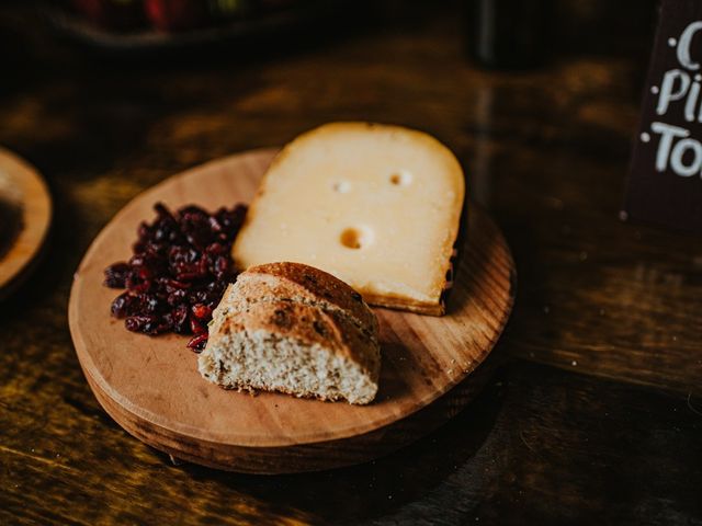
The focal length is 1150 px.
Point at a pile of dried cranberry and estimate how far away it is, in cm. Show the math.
Location: (177, 272)
Endpoints: (134, 330), (237, 205)
Size in pixels = sqrt((237 - 134)**2 + (330 - 205)**2) = 162 px
Actual size ~ 8.3 cm
Depth = focal length * actual size / size in pixels = 1150 * 8.3 / 162 = 58.9 cm
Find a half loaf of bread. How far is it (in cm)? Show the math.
Location: (293, 335)
Endpoints: (212, 322), (378, 351)
Size in pixels = sqrt((378 - 212)**2 + (351 - 322)**2) = 169 px
Actual size ~ 7.7 cm
Depth = focal length * actual size / size in pixels = 1150 * 7.7 / 169 = 52.4 cm
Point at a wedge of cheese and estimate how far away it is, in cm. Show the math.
Location: (362, 213)
Endpoints: (257, 195), (456, 226)
Size in pixels = sqrt((456 - 257)**2 + (226 - 195)**2) = 201 px
Actual size ~ 10.7 cm
Depth = focal length * actual size / size in pixels = 1150 * 10.7 / 201 = 61.2 cm
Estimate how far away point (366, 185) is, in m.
0.625
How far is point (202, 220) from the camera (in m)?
0.624
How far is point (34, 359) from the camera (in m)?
0.614
